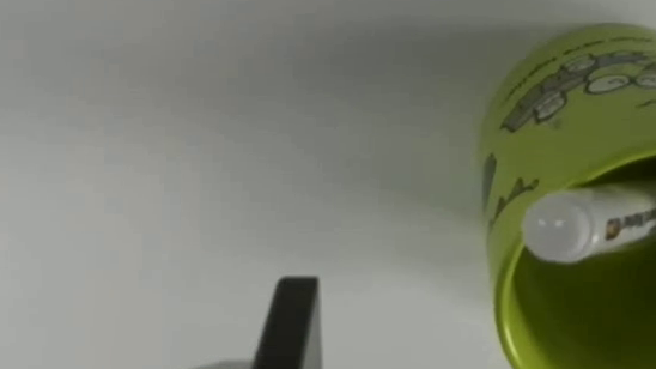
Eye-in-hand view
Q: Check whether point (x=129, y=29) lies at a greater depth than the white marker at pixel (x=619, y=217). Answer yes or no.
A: yes
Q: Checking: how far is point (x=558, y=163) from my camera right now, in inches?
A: 7.9 in
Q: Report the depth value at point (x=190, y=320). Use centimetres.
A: 33.7 cm
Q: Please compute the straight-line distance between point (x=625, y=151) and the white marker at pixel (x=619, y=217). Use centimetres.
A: 1.5 cm
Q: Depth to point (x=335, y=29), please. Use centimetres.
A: 28.0 cm
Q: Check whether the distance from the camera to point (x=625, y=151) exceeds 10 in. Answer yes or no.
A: no
